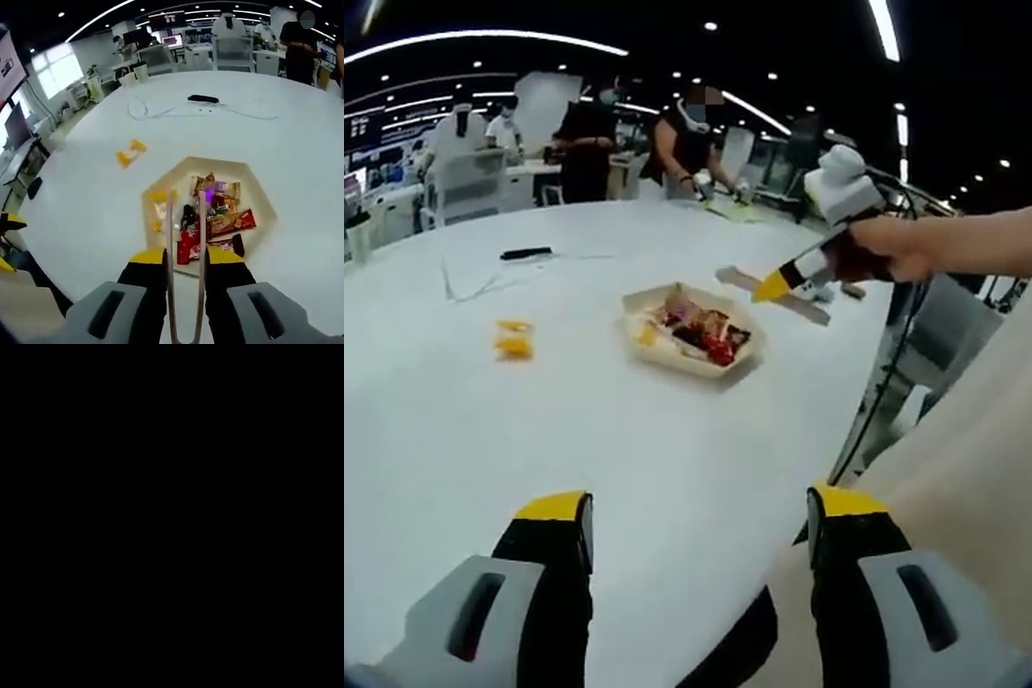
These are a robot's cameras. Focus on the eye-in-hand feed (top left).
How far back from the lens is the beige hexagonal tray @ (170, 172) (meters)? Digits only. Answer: 0.277
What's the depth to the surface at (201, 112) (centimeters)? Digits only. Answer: 45.0
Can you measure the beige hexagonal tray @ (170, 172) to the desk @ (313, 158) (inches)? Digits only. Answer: 13.7
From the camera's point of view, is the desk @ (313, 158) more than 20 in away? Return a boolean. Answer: false
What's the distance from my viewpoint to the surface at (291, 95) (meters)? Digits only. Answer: 0.458
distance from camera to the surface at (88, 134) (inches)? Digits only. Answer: 21.7
